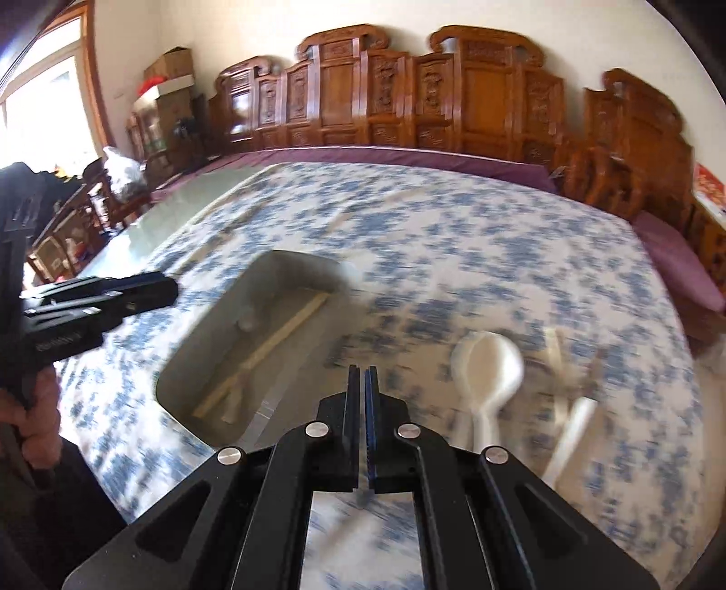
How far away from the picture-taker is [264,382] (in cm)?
25.0

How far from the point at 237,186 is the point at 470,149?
0.957 meters

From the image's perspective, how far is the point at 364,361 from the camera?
0.259 m

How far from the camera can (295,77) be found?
110.3 centimetres

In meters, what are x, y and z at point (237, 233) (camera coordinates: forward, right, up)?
(0.456, -0.223, 0.131)

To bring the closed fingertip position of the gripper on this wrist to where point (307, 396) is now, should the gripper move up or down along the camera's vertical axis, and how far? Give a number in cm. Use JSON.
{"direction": "down", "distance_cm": 4.3}

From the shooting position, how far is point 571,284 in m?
0.301

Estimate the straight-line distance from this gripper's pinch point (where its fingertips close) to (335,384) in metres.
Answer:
0.122

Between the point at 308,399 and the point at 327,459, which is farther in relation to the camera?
the point at 308,399

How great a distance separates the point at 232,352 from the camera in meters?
0.276

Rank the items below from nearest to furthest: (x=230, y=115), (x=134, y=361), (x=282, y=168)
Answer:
(x=134, y=361) < (x=282, y=168) < (x=230, y=115)

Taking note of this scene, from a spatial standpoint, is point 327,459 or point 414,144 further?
point 414,144

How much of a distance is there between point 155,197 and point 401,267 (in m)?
1.664

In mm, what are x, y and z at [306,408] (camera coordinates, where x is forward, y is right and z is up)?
(228, -47, -88)

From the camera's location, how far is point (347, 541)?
5.85 inches

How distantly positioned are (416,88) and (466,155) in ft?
1.279

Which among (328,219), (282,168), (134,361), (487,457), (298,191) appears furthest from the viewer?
(282,168)

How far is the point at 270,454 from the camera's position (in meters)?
0.074

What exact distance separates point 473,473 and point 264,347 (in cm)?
25.1

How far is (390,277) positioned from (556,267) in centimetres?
24.3

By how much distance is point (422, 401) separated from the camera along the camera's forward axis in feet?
0.737

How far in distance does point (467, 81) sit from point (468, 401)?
4.163ft

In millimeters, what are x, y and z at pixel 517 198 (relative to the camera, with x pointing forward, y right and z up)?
(476, 319, 221)

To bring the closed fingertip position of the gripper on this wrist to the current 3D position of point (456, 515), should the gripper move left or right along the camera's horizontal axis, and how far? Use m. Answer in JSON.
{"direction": "right", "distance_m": 0.020}

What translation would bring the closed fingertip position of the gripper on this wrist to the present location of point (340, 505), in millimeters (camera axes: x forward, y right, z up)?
(40, -16, -112)

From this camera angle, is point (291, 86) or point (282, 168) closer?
point (282, 168)

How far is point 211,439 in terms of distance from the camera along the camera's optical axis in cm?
20.9
